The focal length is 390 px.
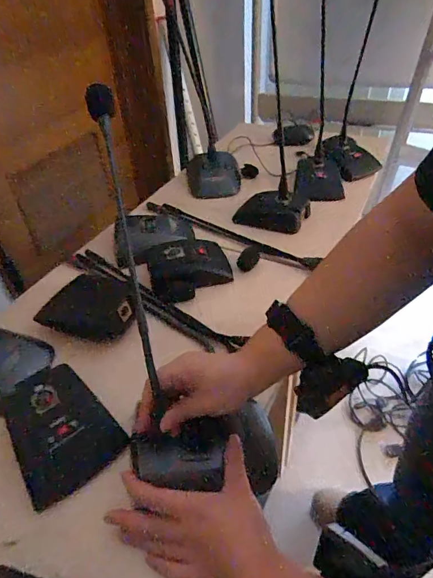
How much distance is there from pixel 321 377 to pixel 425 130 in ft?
4.39

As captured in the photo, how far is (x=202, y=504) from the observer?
37.1cm

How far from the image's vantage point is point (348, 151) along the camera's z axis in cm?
86.5

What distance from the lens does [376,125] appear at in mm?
1438

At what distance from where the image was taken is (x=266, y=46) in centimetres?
144.8

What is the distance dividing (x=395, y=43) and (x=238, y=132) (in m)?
0.61

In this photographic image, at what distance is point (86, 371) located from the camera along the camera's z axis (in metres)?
0.54

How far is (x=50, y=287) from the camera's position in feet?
2.35

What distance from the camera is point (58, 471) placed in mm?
420

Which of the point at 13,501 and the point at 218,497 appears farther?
the point at 13,501

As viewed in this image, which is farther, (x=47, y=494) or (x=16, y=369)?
(x=16, y=369)

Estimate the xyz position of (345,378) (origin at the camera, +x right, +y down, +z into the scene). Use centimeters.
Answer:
(12.5, 8.4, 38.8)

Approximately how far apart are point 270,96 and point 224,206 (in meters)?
0.99

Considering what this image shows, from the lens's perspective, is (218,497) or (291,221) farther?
(291,221)

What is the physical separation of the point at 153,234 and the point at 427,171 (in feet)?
1.49

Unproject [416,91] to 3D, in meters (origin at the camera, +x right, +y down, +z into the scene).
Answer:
(0.651, -0.645, 1.234)

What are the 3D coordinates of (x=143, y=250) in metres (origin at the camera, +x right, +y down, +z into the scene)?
(-0.121, -0.068, 0.650)

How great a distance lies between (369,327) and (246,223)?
17.47 inches

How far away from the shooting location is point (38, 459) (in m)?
0.42

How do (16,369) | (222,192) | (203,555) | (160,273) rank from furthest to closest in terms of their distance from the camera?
(222,192), (160,273), (16,369), (203,555)

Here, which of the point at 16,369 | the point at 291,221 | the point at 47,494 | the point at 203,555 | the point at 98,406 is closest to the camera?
the point at 203,555

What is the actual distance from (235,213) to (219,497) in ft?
1.80

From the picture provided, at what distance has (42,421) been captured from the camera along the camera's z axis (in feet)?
1.43
